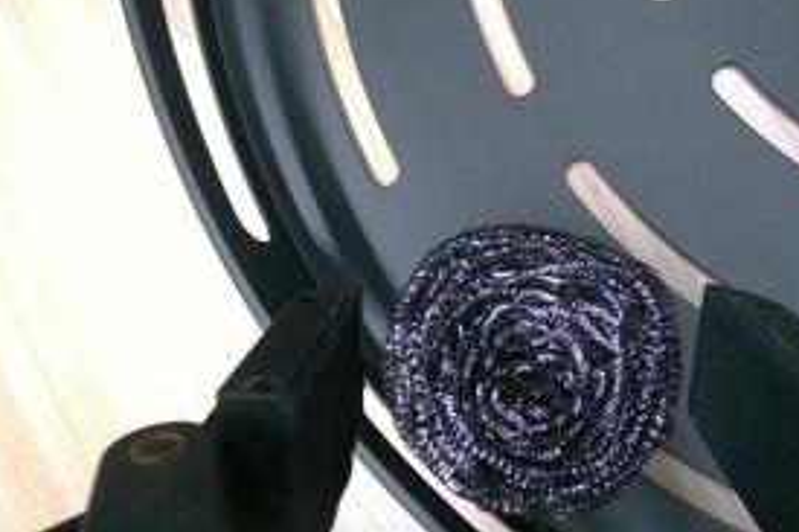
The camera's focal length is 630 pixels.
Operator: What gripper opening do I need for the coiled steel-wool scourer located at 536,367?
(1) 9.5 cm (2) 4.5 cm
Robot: 2
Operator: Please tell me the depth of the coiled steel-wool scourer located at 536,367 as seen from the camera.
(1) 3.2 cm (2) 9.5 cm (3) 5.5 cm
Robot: 2
